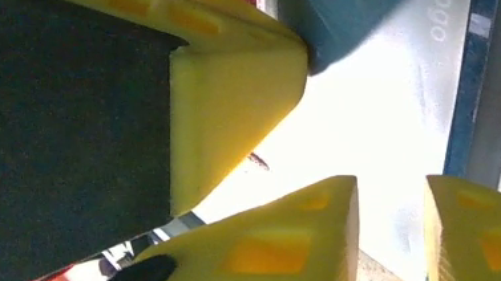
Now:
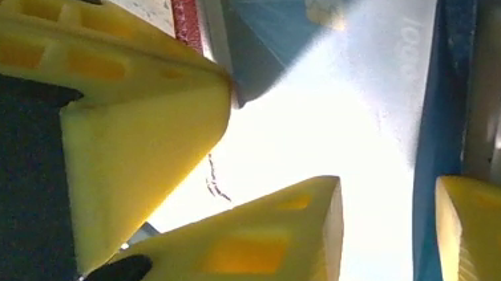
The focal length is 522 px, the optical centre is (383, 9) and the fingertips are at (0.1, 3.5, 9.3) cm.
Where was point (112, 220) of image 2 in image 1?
[204, 166]
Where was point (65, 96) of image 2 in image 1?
[173, 42]
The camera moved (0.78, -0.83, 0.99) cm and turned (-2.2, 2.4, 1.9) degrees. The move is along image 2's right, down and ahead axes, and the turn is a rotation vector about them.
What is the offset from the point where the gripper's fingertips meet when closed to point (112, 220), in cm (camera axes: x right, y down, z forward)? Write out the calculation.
Match in image 1: (204, 166)
Lens distortion: small
Without the rotation = (204, 166) rotated by (2.2, -2.4, -1.9) degrees = (186, 153)
Disparity in x = 186 − 112 = 74 px
Pixels from centre = 186 − 383 = -197 px
Depth = (focal length × move right − pixels from centre × move ahead) / disparity = (522 × 0.78 − (-197) × 0.99) / 74 = (407.16 − (-195.03)) / 74 = 602.19 / 74 = 8.1 cm
Right of the camera = (x − centre x) × depth / focal length = (112 − 383) × 8.1 / 522 = -4.2 cm
Down from the camera = (y − centre y) × depth / focal length = (220 − 9) × 8.1 / 522 = 3.3 cm
From the fingertips = (right, down, depth) − fingertips = (-4.2, 3.3, 8.1) − (0.1, 3.5, 9.3) = (-4.3, -0.2, -1.2) cm
Would closing now pinch that exact spot? maybe
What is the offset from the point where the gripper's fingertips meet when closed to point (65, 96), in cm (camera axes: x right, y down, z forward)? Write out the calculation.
Match in image 1: (173, 42)
Lens distortion: small
Without the rotation = (173, 42) rotated by (2.2, -2.4, -1.9) degrees = (148, 30)
Disparity in x = 148 − 65 = 83 px
Pixels from centre = 148 − 383 = -235 px
Depth = (focal length × move right − pixels from centre × move ahead) / disparity = (522 × 0.78 − (-235) × 0.99) / 83 = (407.16 − (-232.65)) / 83 = 639.81 / 83 = 7.7 cm
Right of the camera = (x − centre x) × depth / focal length = (65 − 383) × 7.7 / 522 = -4.7 cm
Down from the camera = (y − centre y) × depth / focal length = (96 − 9) × 7.7 / 522 = 1.3 cm
From the fingertips = (right, down, depth) − fingertips = (-4.7, 1.3, 7.7) − (0.1, 3.5, 9.3) = (-4.8, -2.2, -1.6) cm
Would closing now pinch that exact spot? no
